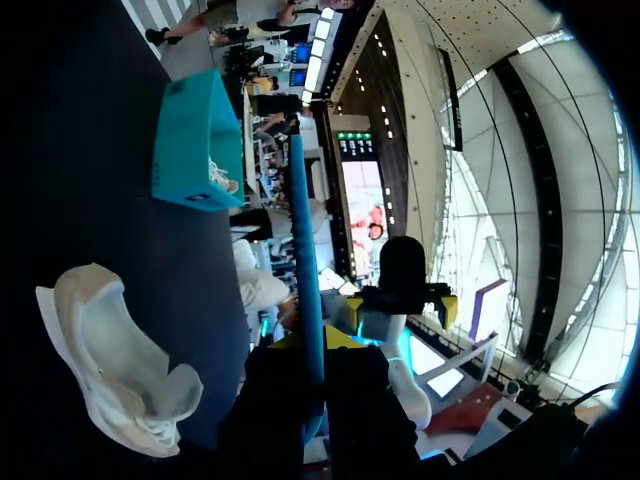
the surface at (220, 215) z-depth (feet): 3
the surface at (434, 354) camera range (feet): 10
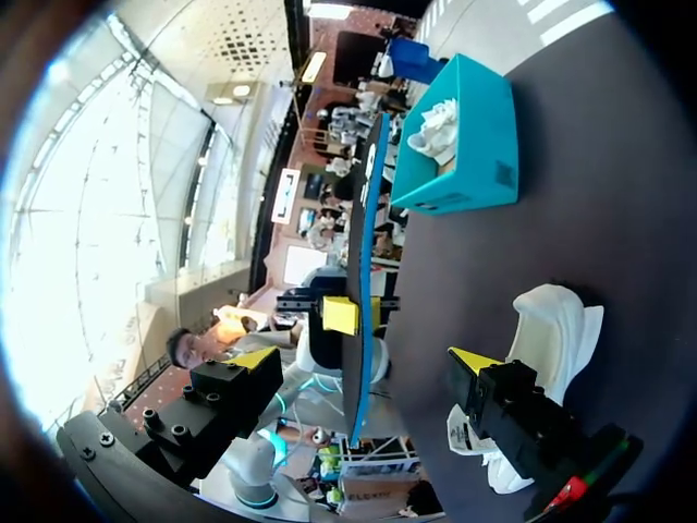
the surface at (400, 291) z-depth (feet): 3
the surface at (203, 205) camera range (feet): 16
